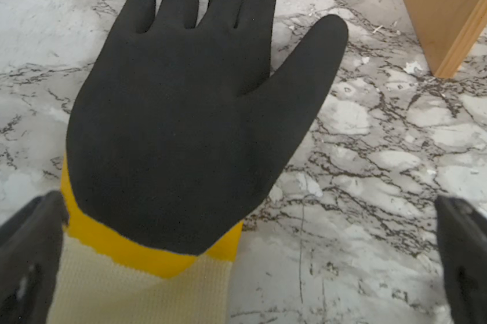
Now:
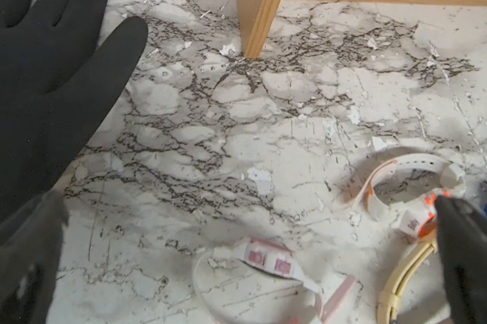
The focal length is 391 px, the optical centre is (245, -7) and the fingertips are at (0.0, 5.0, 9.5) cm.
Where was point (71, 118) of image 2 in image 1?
[280, 123]
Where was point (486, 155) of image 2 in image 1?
out of view
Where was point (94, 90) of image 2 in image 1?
[300, 92]
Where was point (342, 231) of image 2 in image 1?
out of view
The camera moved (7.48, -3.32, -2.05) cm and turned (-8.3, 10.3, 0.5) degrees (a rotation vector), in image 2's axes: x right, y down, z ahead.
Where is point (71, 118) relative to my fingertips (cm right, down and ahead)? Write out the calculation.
In image 1: (280, 123)
Lens distortion: small
Without the rotation = (280, 123) rotated by (8.3, -10.3, -0.5) degrees = (210, 62)
Parallax in x = 210 - 71 = 139 px
Pixels from centre = 210 - 245 = -35 px
Depth = (focal length * move right - pixels from centre * move ahead) / parallax = (391 * 7.48 - (-35) * (-2.05)) / 139 = (2924.68 - 71.75) / 139 = 2852.93 / 139 = 20.5 cm
Right of the camera ≈ -9.2 cm
Down from the camera ≈ 6.2 cm
Offset = (right, down, depth) - fingertips = (-9.2, 6.2, 20.5) - (0.0, 5.0, 9.5) = (-9.2, 1.2, 11.0) cm
If I closed now, would that point be between the fingertips? no
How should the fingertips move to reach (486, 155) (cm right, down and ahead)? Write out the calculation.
In image 1: out of view, so can't triangulate
Depth by eye ≈ 27.5 cm
Right of the camera ≈ 16.9 cm
Down from the camera ≈ 10.7 cm
Offset = (right, down, depth) - fingertips = (16.9, 10.7, 27.5) - (0.0, 5.0, 9.5) = (16.9, 5.7, 18.0) cm
If I closed now, would that point be between the fingertips? no
